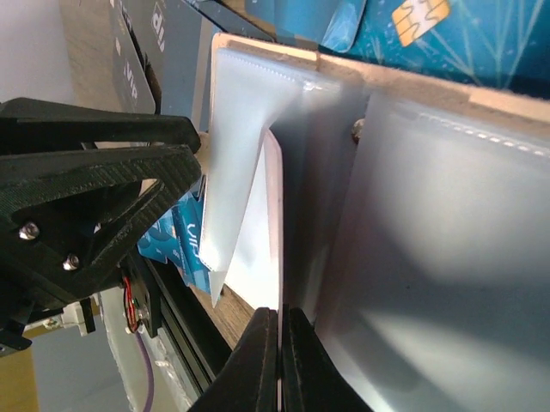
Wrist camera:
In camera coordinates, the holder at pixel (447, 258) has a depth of 68 millimeters.
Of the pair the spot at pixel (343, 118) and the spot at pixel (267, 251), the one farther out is the spot at pixel (267, 251).
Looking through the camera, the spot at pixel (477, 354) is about 67 millimeters away.
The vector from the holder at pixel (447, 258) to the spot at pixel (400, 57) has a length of 44 millimeters.
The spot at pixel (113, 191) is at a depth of 156 millimeters.
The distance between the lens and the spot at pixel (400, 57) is 73 millimeters.
